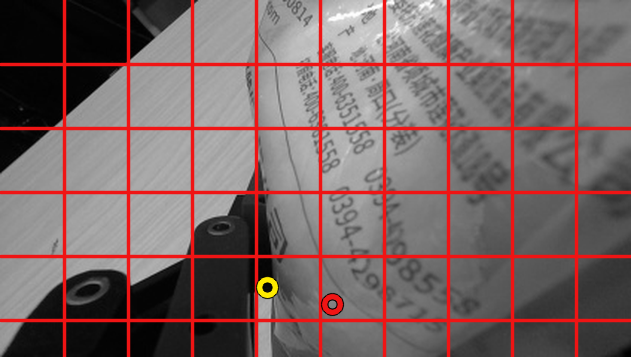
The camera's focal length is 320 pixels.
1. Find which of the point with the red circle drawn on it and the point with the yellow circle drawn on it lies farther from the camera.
the point with the yellow circle drawn on it
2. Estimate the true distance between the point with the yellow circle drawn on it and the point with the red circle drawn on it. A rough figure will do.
27 mm
